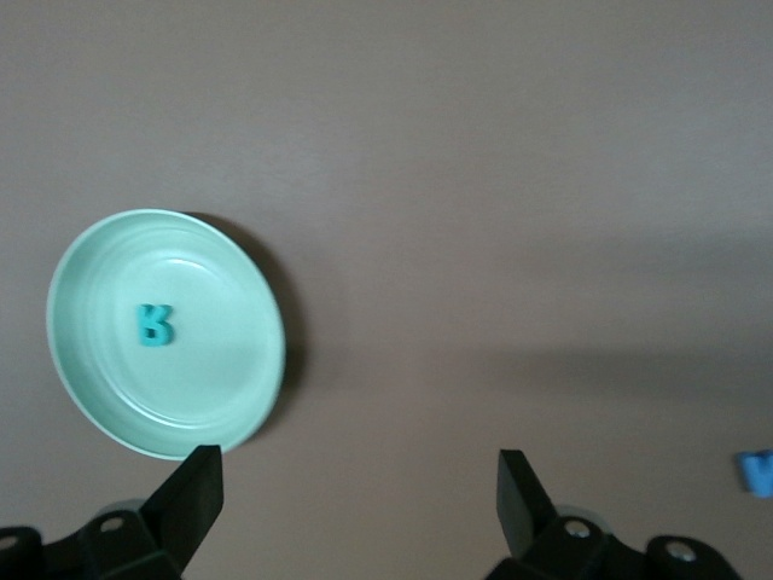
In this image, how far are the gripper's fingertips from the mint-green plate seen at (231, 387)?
24.2 centimetres
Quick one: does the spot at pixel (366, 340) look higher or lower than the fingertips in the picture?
higher
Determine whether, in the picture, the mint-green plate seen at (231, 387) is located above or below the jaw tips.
above
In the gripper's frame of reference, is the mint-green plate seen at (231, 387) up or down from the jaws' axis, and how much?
down: 3.0 centimetres
